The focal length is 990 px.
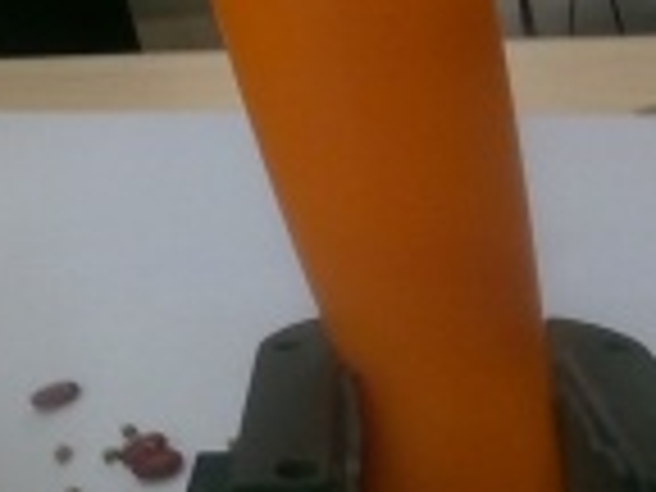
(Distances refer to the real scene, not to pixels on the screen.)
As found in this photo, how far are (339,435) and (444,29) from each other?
0.114 ft

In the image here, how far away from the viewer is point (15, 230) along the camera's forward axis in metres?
0.43

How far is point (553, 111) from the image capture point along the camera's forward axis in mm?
421

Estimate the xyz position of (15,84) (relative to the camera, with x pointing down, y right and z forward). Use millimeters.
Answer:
(-96, -188, 614)

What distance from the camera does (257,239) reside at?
1.211ft

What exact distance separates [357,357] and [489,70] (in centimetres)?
2.7

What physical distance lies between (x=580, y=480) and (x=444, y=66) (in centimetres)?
3.8

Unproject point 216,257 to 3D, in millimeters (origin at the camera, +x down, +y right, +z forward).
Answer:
(5, -41, 367)

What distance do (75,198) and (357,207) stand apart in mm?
369

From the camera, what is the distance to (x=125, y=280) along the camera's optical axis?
372 mm

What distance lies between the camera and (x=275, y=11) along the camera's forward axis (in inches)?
3.31

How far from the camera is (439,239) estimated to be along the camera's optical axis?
8.3 centimetres

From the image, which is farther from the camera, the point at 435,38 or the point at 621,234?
the point at 621,234

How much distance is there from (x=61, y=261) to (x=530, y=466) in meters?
0.33

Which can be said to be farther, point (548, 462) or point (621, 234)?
point (621, 234)

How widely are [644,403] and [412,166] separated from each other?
2.9 cm

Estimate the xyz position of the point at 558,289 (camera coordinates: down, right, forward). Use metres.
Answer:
(0.014, 0.071, 0.304)

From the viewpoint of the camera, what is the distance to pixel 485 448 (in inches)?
3.43

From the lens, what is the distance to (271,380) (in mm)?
89

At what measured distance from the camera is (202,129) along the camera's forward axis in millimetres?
454
